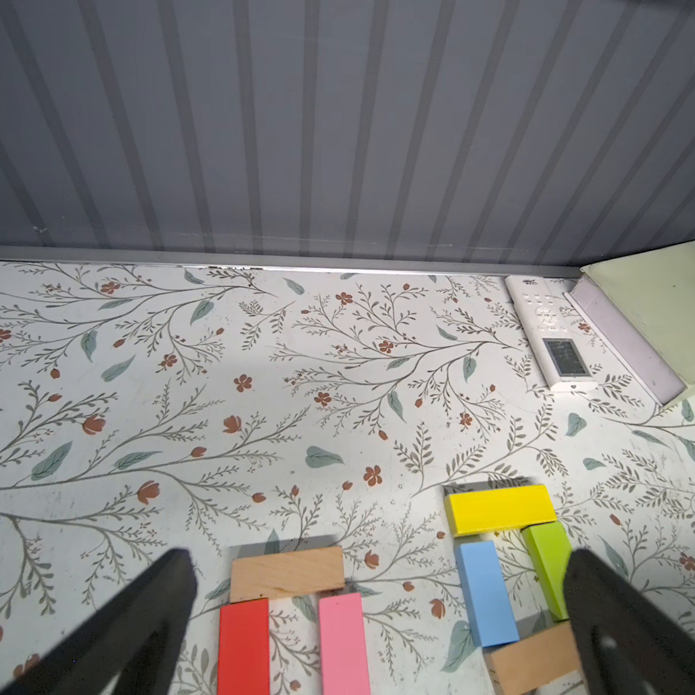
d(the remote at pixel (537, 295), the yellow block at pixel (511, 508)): 0.258 meters
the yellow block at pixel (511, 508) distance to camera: 0.321 meters
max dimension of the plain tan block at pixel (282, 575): 0.074 meters
